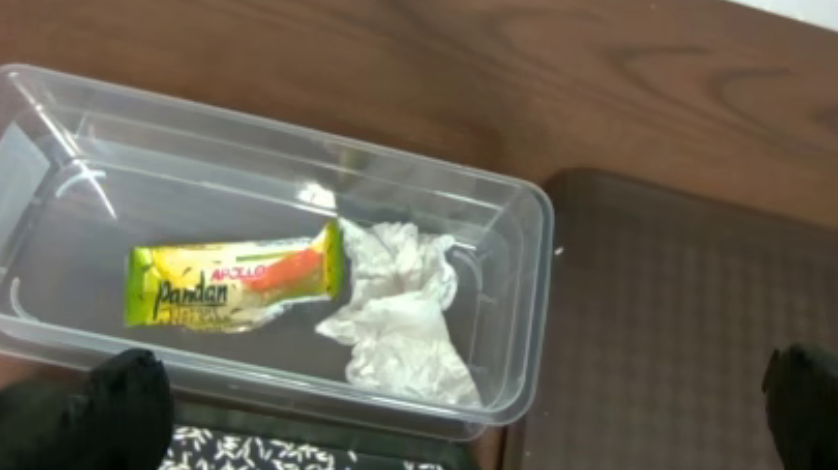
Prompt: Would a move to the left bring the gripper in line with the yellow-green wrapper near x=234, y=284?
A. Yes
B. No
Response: A

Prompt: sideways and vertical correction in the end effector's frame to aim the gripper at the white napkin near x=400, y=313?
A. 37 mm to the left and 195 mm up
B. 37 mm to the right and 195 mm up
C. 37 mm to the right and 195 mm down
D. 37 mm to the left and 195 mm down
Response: D

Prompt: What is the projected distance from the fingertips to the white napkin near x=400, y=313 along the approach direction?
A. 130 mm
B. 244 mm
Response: B

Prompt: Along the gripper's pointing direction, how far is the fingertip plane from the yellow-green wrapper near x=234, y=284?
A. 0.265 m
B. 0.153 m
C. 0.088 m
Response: A

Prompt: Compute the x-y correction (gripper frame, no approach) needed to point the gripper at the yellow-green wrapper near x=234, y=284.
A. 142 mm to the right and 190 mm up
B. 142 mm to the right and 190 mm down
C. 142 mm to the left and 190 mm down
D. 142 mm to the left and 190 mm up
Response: C

